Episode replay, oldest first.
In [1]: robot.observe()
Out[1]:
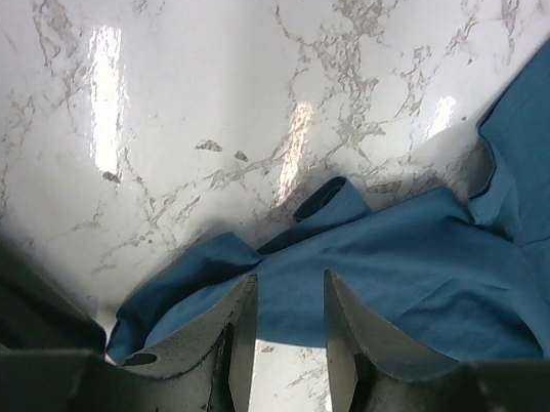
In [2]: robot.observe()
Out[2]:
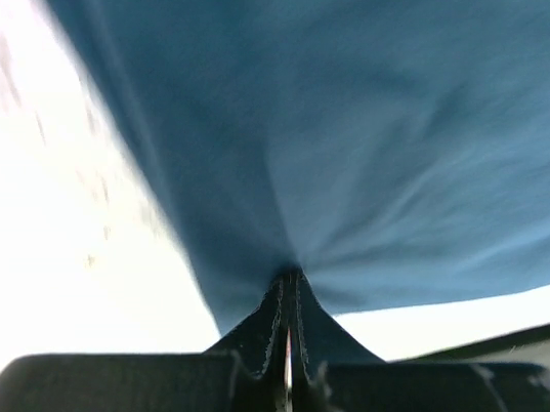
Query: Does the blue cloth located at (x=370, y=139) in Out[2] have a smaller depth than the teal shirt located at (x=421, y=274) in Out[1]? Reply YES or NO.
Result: YES
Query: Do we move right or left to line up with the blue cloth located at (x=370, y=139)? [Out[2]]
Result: right
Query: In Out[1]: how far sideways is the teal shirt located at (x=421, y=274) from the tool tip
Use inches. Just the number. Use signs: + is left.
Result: -4
